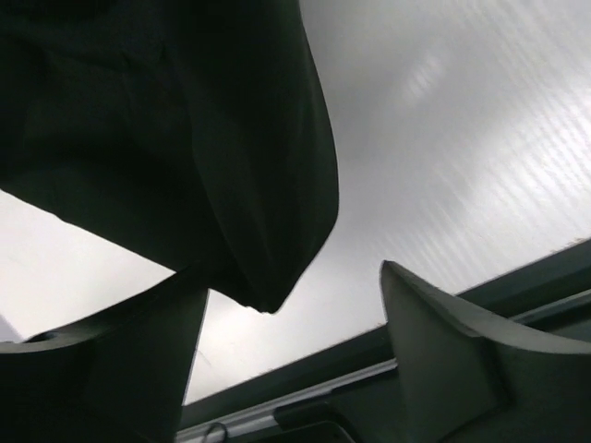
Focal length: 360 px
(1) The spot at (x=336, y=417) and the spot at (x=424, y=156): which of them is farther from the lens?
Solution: the spot at (x=336, y=417)
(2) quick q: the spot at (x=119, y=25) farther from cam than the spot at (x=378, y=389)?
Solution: no
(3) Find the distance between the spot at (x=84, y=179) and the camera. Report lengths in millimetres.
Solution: approx. 181 millimeters
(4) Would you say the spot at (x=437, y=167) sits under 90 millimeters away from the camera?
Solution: no
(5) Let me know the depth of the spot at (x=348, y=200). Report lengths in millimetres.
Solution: approx. 202 millimeters
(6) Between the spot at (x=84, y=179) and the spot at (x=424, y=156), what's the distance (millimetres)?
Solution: approx. 170 millimeters
